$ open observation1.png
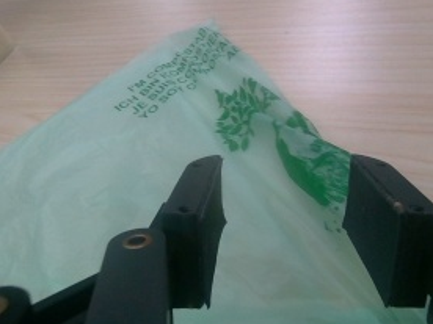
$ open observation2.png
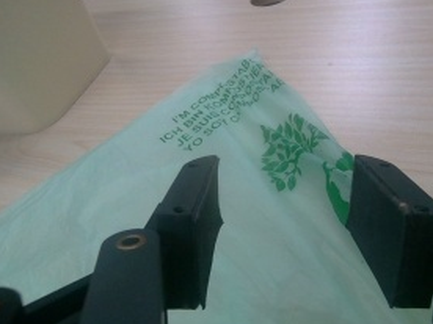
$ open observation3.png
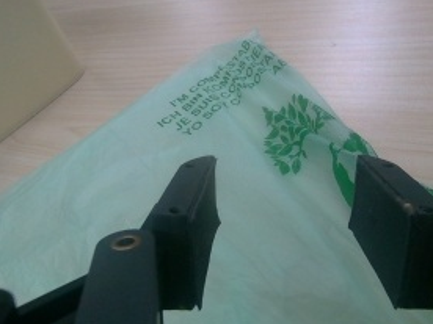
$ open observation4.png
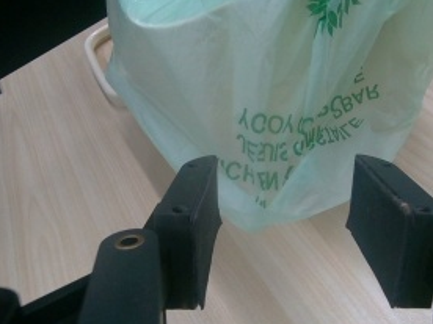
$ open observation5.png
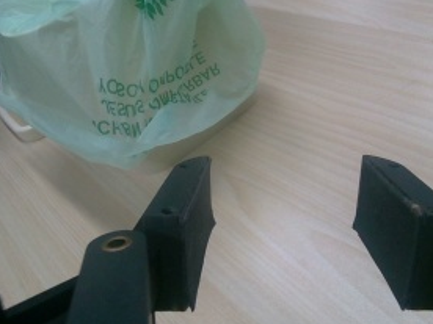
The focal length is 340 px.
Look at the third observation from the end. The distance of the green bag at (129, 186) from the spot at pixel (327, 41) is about 19.5 centimeters.
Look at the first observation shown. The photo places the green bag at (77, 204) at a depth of 21.8 centimeters.
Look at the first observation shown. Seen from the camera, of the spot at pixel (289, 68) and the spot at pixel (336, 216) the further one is the spot at pixel (289, 68).
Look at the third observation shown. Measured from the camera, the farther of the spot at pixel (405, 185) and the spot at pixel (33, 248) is the spot at pixel (33, 248).
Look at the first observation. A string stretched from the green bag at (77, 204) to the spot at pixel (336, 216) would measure 15.4 centimeters.
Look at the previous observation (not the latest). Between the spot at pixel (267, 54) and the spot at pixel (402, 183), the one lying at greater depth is the spot at pixel (267, 54).
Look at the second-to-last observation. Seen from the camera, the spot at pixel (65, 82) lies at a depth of 42.3 centimeters.
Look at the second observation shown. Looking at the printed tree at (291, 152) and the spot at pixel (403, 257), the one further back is the printed tree at (291, 152).
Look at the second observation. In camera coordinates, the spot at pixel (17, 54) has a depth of 29.8 centimeters.
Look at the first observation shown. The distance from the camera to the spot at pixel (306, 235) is 16.5 centimeters.
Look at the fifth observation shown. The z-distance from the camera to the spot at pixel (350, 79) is 29.6 centimeters.
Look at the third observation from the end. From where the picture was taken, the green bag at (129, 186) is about 22.6 centimeters away.
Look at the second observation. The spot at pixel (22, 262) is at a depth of 23.1 centimeters.
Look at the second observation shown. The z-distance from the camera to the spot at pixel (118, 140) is 28.3 centimeters.
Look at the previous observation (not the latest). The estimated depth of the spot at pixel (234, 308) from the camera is 20.7 centimeters.
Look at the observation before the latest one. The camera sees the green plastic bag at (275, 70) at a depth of 13.7 centimeters.
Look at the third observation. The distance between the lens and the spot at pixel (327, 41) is 27.6 centimeters.
